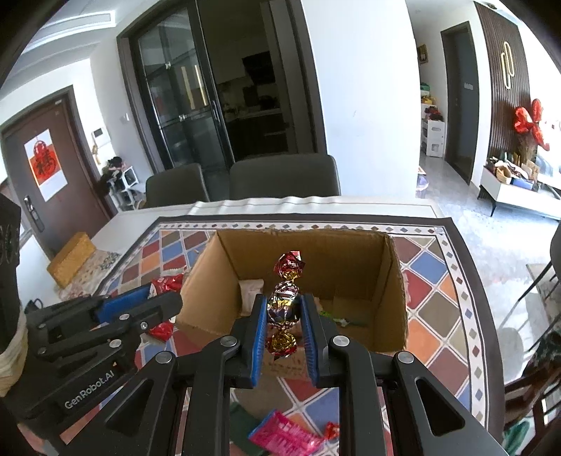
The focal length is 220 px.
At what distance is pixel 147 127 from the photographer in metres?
1.453

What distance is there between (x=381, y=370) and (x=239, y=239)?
0.835 ft

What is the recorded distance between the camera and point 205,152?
1593mm

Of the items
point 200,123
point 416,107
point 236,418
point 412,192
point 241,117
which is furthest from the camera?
point 241,117

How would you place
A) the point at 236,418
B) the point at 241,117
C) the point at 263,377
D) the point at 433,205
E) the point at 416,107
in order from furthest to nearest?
the point at 241,117
the point at 416,107
the point at 433,205
the point at 263,377
the point at 236,418

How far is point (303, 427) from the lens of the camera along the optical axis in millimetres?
200

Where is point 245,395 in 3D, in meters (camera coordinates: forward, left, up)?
(0.246, 0.053, -0.218)

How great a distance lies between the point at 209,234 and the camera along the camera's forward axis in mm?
575

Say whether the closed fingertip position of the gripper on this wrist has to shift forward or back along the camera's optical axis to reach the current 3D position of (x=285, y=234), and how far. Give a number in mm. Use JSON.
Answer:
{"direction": "forward", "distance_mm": 141}

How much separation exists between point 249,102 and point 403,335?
3721 mm

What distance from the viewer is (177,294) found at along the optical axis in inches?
5.57

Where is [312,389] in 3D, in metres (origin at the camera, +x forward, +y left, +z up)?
(0.242, -0.039, -0.200)

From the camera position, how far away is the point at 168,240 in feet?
1.961

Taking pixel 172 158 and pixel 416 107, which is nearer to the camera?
pixel 416 107

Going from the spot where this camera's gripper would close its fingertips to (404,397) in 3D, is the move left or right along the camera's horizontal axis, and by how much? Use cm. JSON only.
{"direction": "right", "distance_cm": 3.7}

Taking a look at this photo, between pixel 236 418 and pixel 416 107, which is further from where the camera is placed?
pixel 416 107

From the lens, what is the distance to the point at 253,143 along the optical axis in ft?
10.517

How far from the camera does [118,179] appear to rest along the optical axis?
1.592 metres

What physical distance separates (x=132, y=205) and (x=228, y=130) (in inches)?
48.53

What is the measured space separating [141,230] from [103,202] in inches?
68.63

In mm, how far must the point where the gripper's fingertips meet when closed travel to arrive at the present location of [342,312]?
218

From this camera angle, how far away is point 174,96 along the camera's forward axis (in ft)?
4.234

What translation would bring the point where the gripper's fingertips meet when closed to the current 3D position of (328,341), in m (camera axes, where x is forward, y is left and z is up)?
(-0.052, -0.016, -0.003)

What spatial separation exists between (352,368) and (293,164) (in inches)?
25.63

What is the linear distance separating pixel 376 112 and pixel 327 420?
1.334 m

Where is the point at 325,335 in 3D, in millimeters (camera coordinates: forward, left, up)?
(81, -17, -38)

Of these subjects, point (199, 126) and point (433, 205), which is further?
point (199, 126)
